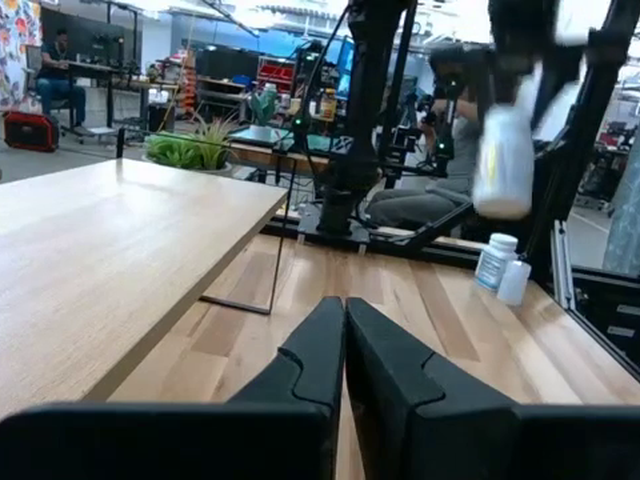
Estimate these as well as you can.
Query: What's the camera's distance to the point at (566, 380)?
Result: Approx. 47.5cm.
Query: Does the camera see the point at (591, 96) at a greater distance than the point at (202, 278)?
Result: Yes.
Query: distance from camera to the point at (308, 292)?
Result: Approx. 57.9cm.
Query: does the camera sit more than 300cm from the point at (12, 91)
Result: Yes.
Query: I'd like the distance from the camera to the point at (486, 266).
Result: Approx. 68.8cm.
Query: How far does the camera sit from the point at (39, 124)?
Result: Approx. 437.6cm.
